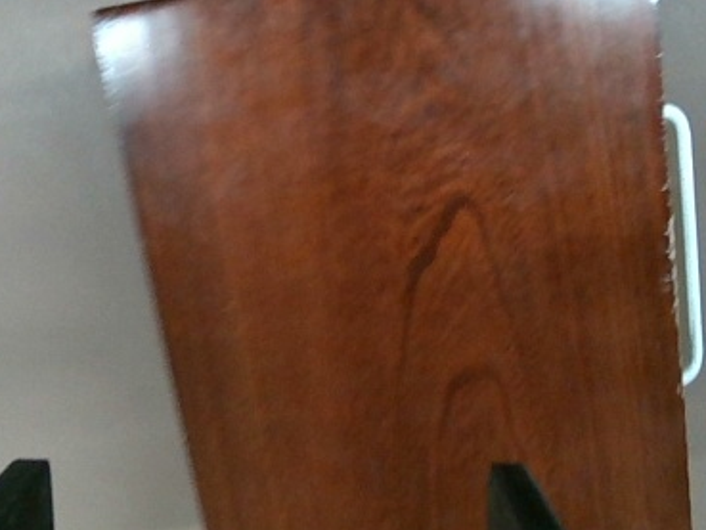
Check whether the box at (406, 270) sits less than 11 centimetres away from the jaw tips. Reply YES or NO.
NO.

